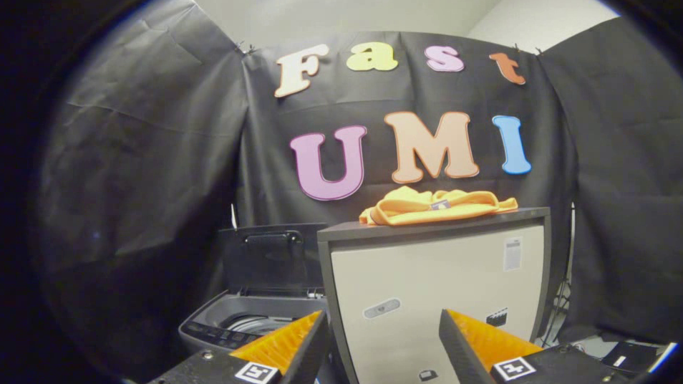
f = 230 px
Find the distance between the tall pale cabinet at (439,288) and the camera. I need it in inches.
11.4 inches
what is distance of the orange garment at (436,206) to the camera
I need it in inches.
12.7 inches
Does the grey top-loading washing machine at (250,323) appear deeper in the image than the point at (273,135)? (Y/N)
N
I want to know how far the point at (504,70) is from the camera. I need it in inches.
30.9 inches
Calculate the distance from the orange garment at (436,206) to the grey top-loading washing machine at (250,323). I need it in inches.
24.5 inches
how about the point at (477,243), is it farther than 20 inches from the camera
(Y/N)
N
distance camera the point at (228,120)
I need it in inches.
33.4 inches
At what distance from the camera does the point at (294,208) appear in inches?
34.8 inches
